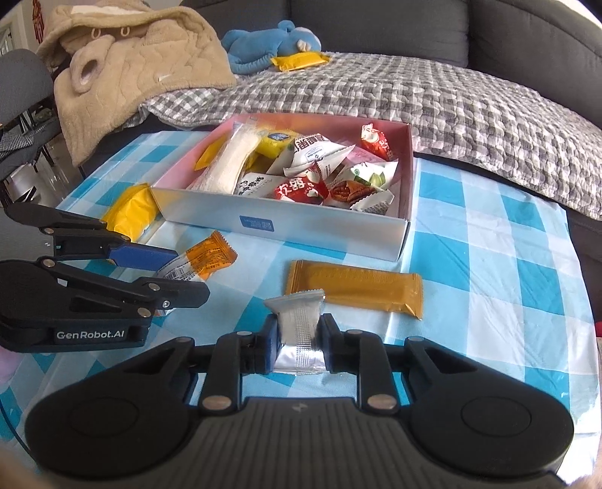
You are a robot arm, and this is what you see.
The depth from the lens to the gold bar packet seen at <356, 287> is 20 centimeters.
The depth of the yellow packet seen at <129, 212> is 26 centimeters.
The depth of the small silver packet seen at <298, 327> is 13 centimeters.
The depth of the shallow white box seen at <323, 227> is 22 centimeters.
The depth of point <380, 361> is 7 centimeters.
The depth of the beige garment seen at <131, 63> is 55 centimeters.
